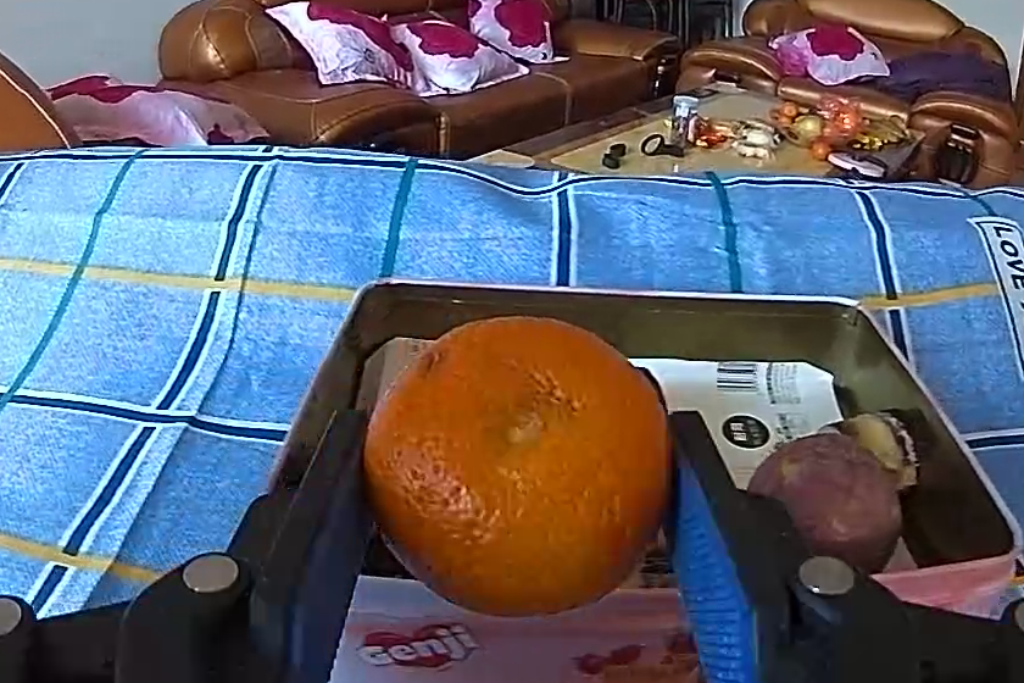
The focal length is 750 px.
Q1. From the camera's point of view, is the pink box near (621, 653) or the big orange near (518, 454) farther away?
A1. pink box

